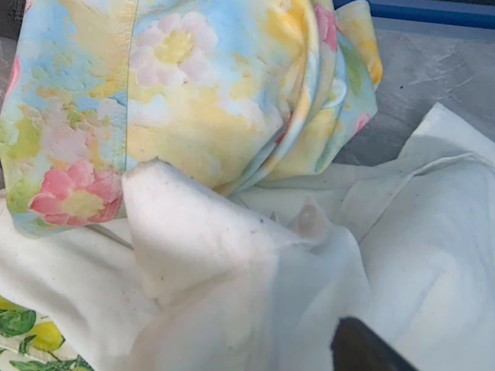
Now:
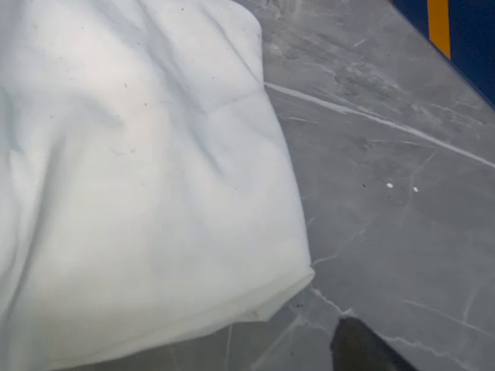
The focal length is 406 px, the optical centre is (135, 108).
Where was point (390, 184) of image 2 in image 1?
out of view
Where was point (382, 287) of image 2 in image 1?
out of view
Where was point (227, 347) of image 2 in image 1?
out of view
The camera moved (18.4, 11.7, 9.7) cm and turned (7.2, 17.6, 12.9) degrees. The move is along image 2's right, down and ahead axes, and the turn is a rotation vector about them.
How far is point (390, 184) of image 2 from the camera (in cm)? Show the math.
In image 1: out of view, so can't triangulate
Depth ~ 20.1 cm
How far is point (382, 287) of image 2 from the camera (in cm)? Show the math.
In image 1: out of view, so can't triangulate
Depth ~ 16.8 cm
